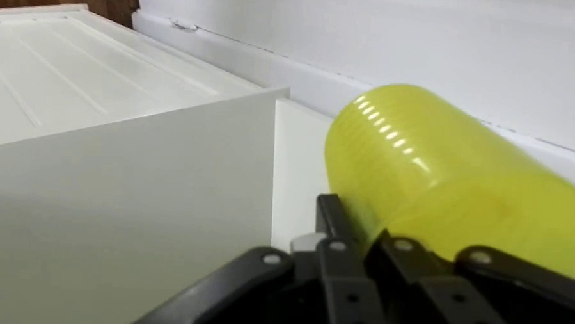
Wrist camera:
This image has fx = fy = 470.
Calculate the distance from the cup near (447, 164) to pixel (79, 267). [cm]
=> approx. 42.5 cm
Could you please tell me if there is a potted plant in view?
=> No, there isn't.
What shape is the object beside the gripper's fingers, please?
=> Roughly cylindrical.
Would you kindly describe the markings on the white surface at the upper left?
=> Straight, parallel grooves or lines.
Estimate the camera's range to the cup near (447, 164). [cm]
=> approx. 14.5 cm
